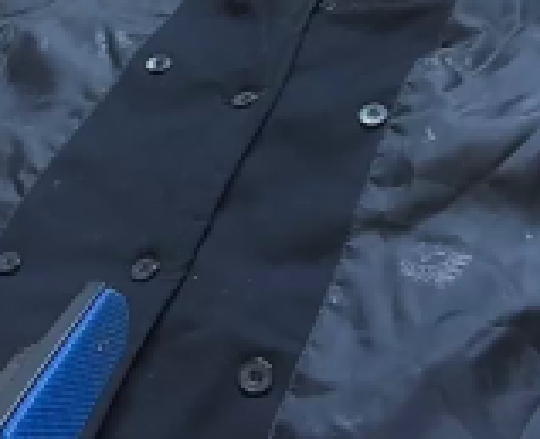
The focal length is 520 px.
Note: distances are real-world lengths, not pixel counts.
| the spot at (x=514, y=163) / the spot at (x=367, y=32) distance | 6.2 in |
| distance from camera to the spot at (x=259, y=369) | 8.4 in |
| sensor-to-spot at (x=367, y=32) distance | 13.3 in |
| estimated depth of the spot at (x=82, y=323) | 4.1 in |
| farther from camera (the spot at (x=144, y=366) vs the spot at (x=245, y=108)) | The spot at (x=245, y=108) |
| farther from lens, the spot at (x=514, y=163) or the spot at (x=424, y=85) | The spot at (x=424, y=85) |
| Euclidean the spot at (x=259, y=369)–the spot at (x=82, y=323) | 4.7 in |
